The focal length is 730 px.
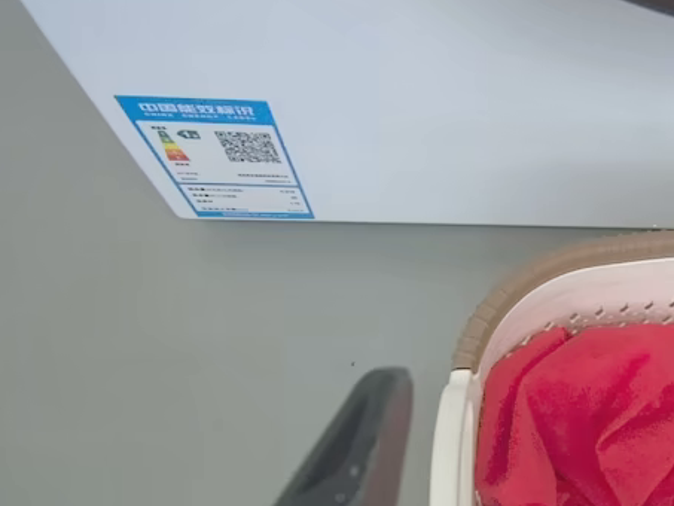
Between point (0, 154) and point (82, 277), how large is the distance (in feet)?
0.350

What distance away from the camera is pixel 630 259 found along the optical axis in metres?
0.294

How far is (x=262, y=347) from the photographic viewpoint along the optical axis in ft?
1.500

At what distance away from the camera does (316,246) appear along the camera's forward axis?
47.7 centimetres

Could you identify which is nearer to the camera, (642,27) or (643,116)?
(642,27)

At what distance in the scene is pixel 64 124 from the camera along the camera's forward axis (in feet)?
1.775

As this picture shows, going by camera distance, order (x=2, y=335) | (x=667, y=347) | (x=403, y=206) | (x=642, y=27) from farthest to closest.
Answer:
1. (x=2, y=335)
2. (x=403, y=206)
3. (x=667, y=347)
4. (x=642, y=27)

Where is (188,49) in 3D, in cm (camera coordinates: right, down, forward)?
(-5.7, -8.2, 32.8)

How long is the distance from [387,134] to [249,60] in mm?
72

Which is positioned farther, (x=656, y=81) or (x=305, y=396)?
(x=305, y=396)

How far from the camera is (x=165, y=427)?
449mm

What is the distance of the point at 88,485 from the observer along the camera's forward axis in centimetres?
44.4

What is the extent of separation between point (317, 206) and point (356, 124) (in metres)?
0.091

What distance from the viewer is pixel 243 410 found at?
44.5 centimetres

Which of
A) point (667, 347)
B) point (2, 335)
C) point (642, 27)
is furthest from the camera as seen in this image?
point (2, 335)

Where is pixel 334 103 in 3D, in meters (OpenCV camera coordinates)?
(0.000, -0.068, 0.347)

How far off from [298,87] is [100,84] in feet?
0.280

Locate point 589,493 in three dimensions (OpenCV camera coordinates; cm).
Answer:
(10.9, 10.8, 30.6)

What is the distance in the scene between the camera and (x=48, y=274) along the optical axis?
499 mm

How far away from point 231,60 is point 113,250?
20.8 cm

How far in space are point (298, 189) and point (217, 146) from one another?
0.171 feet

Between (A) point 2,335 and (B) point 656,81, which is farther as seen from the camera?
(A) point 2,335

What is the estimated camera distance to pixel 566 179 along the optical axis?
0.374 m
